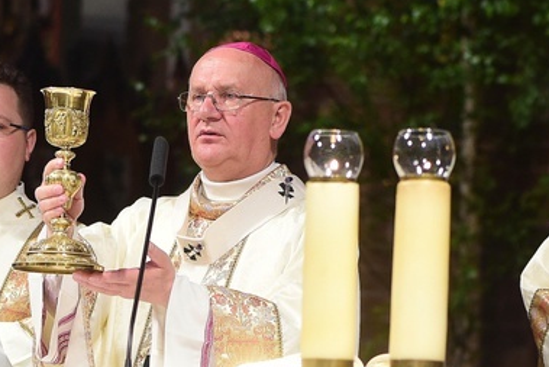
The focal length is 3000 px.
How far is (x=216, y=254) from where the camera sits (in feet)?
24.9

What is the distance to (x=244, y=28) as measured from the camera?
12887 mm

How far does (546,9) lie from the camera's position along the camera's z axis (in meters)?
11.7

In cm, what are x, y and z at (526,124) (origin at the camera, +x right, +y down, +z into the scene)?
(97, -23, 1159)

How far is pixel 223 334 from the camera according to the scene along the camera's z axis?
665 centimetres

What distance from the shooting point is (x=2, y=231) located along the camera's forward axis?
26.6 ft

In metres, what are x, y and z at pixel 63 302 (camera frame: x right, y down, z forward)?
(-0.49, 0.27, 6.94)

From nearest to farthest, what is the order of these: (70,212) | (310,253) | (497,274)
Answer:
(310,253)
(70,212)
(497,274)

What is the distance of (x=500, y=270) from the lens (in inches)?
470

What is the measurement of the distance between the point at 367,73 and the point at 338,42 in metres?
0.46

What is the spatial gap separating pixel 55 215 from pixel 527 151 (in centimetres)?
663

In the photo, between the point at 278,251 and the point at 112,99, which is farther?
the point at 112,99

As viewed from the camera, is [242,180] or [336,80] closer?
[242,180]

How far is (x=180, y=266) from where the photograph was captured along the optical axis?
25.1 feet

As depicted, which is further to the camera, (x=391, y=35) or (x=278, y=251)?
(x=391, y=35)

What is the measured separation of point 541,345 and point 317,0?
456 cm

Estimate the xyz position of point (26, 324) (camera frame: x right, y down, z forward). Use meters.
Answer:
(-0.63, 0.36, 7.67)

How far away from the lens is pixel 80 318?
710 centimetres

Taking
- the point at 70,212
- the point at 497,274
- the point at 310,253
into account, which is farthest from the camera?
the point at 497,274

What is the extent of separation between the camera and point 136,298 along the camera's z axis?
546 cm

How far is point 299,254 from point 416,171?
279 centimetres

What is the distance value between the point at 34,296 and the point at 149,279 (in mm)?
742

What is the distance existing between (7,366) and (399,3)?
539 cm
